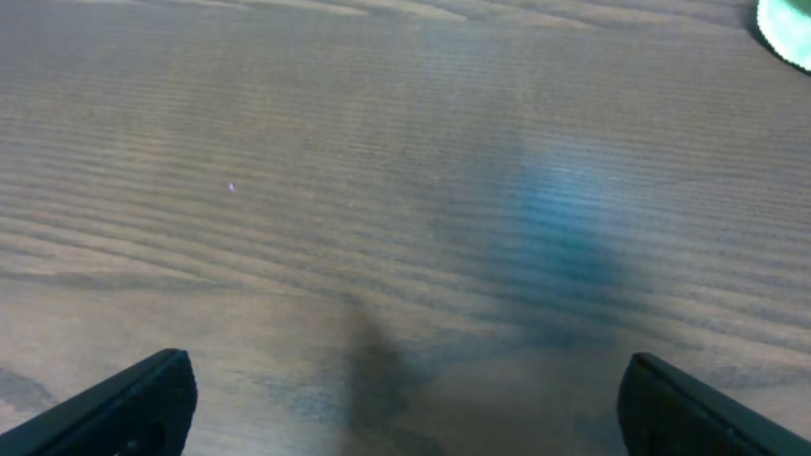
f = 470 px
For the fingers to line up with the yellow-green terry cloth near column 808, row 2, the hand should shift 21 centimeters right.
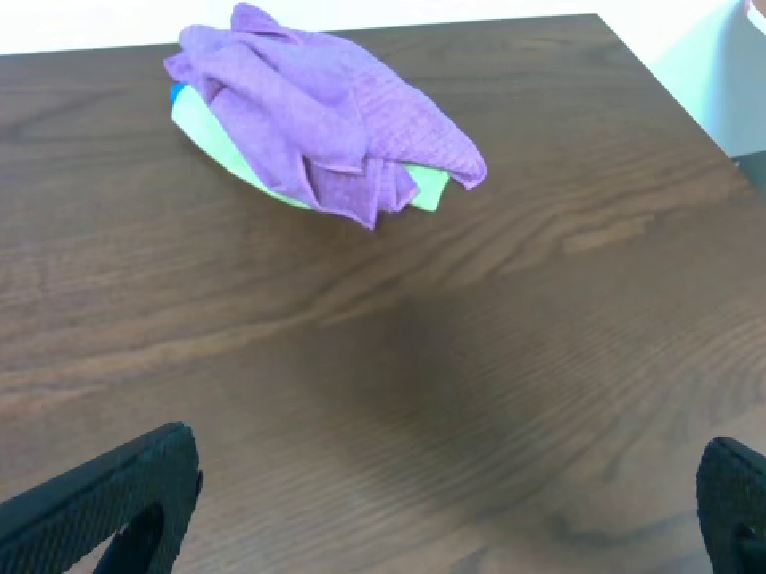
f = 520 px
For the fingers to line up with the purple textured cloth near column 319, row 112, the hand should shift 9 centimeters left.
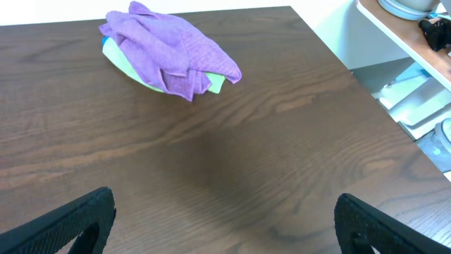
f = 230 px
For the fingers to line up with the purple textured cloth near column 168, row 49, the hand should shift 9 centimeters left.
